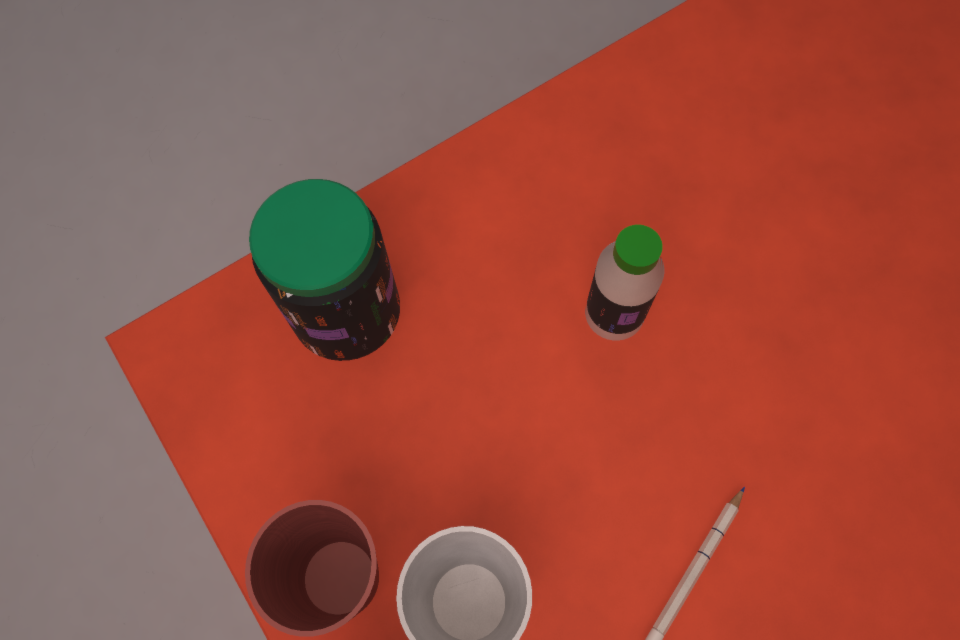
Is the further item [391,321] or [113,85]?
[113,85]

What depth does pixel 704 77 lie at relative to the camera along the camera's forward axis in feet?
2.375

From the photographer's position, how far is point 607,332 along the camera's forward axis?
628 mm

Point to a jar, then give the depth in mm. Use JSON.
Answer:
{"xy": [326, 268], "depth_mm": 515}

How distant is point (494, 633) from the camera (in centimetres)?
54.9

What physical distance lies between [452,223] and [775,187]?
26.5 cm

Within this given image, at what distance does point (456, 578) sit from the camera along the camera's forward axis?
1.890 feet

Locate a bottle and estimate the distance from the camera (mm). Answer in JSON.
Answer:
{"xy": [625, 283], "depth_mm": 554}

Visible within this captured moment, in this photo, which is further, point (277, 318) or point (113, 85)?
point (113, 85)

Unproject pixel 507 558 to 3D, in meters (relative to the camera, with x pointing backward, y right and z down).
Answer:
(-0.513, 0.017, 0.146)

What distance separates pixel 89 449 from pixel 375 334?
0.825m

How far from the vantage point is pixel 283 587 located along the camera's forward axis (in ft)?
1.753

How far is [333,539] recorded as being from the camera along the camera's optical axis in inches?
22.75

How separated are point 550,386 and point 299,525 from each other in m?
0.210

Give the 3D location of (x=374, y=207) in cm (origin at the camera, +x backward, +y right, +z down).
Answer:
(-68.5, -8.6, -9.2)

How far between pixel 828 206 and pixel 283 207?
43.2 cm

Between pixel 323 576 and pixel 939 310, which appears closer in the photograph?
pixel 323 576

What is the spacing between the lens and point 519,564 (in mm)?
493

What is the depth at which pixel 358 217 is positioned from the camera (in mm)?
527
